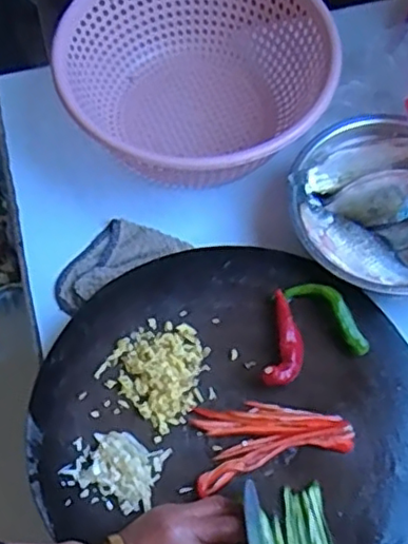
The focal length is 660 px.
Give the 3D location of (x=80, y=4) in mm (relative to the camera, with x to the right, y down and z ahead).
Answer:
(-123, -260, 688)

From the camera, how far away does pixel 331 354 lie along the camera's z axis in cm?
57.3

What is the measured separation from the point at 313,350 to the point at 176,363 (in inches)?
4.77

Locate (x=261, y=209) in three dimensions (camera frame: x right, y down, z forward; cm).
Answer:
(5.8, -6.1, 68.8)

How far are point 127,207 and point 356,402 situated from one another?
300 mm

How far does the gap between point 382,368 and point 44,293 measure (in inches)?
12.64

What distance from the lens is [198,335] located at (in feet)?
1.880

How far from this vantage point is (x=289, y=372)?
1.783 feet

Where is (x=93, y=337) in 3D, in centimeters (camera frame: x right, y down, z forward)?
(-9.6, 5.8, 56.6)

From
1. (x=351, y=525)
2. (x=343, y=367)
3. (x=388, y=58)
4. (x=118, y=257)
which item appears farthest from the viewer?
(x=388, y=58)

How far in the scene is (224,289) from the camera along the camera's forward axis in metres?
0.592

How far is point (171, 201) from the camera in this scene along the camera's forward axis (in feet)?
2.260

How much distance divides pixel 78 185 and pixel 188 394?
26.8cm

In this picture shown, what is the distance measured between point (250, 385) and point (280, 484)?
8.7 cm

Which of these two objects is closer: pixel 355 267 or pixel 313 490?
pixel 313 490

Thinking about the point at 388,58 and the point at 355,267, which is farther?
the point at 388,58

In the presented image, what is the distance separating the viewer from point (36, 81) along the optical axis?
2.446ft

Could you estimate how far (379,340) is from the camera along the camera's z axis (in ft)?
1.899

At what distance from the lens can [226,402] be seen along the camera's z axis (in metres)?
0.549

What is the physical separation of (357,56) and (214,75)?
154mm

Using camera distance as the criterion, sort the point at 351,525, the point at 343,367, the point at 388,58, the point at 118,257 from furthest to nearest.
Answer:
1. the point at 388,58
2. the point at 118,257
3. the point at 343,367
4. the point at 351,525

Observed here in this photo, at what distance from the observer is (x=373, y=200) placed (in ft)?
2.062

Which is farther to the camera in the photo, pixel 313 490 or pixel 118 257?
pixel 118 257
